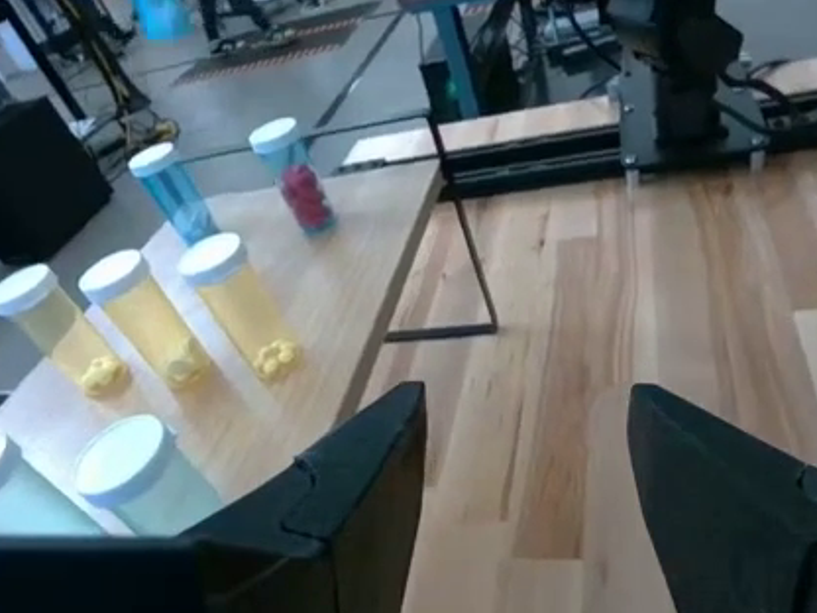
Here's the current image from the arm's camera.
1. What's the forward offset of the small yellow bottle located at <116, 281> from the fingertips along the tool axis (cm)?
14.1 centimetres
2. Looking at the image, does the yellow medicine bottle located at <30, 299> sit to the right of the end effector? (Y/N)
N
3. How big is the sideways gap from the hand to the small yellow bottle located at <116, 281>, and which way (cm)?
15.5 centimetres to the left
4. Along the viewing direction, how far away is the yellow medicine bottle located at <30, 299> (cm)?
26.8 centimetres
